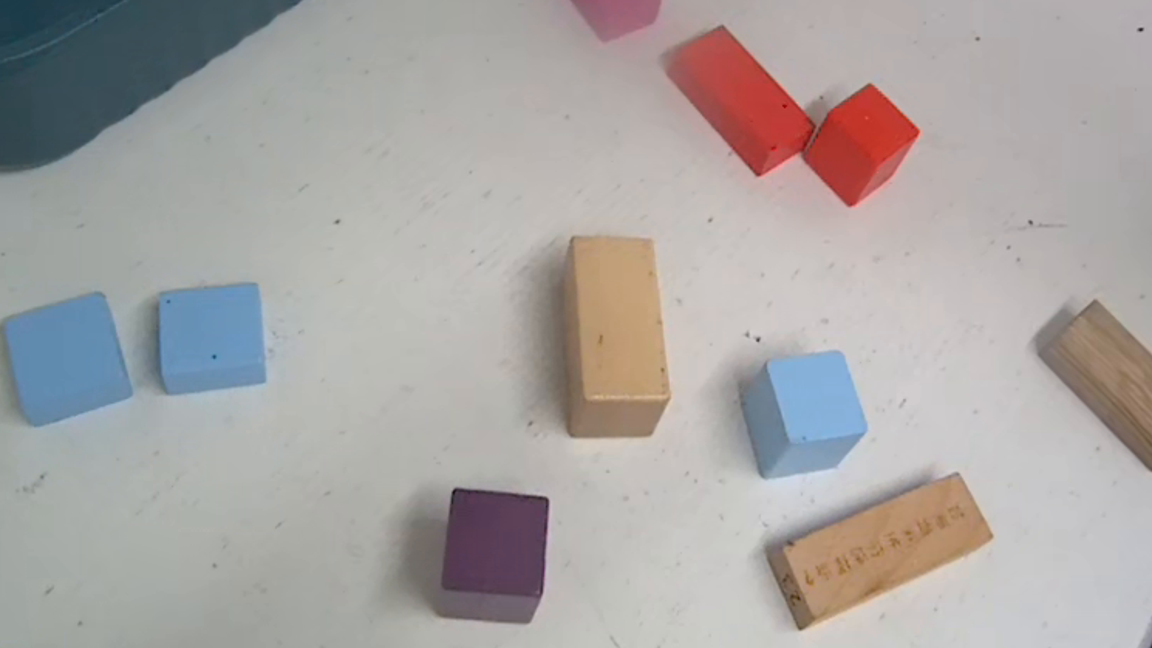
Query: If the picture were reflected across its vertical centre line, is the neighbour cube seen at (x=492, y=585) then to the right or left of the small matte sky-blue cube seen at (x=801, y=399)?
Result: right
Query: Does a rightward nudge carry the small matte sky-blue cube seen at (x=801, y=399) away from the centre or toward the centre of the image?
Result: away from the centre
